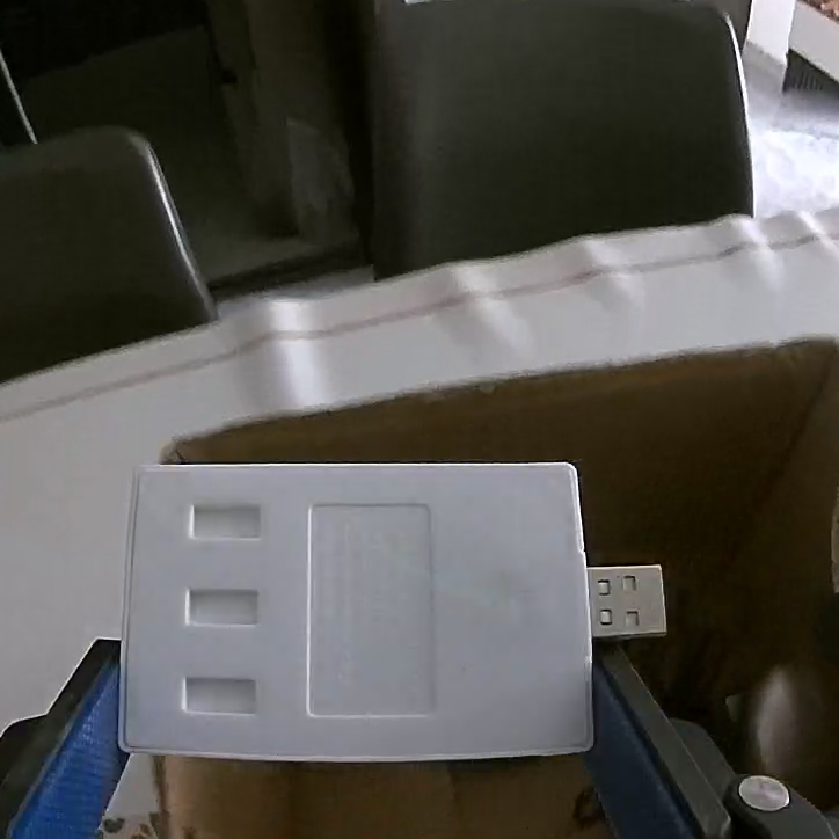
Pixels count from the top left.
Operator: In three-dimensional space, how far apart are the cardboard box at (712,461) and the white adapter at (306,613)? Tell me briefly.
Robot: Estimated: 200 mm.
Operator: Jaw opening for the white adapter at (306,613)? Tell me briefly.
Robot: Roughly 46 mm.
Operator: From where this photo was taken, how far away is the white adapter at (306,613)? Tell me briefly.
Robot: 107 mm.
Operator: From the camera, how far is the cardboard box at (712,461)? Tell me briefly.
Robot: Depth: 246 mm.
